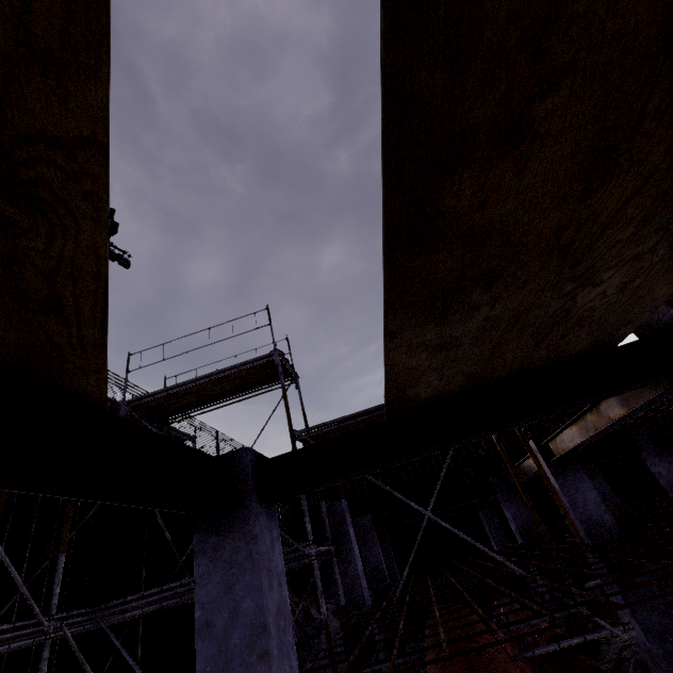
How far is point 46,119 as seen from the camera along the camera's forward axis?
0.85m

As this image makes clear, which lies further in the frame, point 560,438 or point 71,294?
point 560,438

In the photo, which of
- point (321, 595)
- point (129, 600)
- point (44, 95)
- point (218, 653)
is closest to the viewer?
point (44, 95)

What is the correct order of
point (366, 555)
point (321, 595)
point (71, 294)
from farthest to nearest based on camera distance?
1. point (366, 555)
2. point (321, 595)
3. point (71, 294)

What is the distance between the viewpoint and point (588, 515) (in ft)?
21.7

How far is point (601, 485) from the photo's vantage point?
49.3ft

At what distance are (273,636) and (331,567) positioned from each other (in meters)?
4.93

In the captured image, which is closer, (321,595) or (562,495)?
(321,595)

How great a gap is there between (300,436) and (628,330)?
18.4ft

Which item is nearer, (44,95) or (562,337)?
(44,95)

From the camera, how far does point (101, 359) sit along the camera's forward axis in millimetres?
1636

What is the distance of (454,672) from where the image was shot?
3.70 meters

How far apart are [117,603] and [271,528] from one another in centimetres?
481

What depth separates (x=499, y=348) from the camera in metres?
2.70

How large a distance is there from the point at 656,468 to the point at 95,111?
15773mm

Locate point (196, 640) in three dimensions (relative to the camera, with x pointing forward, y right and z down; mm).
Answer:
(2744, -1126, 2445)

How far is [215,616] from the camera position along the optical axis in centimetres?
280

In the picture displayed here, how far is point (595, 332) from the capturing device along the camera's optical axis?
293 centimetres

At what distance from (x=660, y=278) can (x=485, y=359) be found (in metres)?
1.28

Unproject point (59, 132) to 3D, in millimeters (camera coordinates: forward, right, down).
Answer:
(881, -717, -528)

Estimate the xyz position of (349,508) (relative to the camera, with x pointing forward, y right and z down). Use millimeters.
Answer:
(20991, 828, 10577)

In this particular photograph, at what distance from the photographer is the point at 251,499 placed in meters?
3.21

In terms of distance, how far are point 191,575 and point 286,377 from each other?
25.3ft
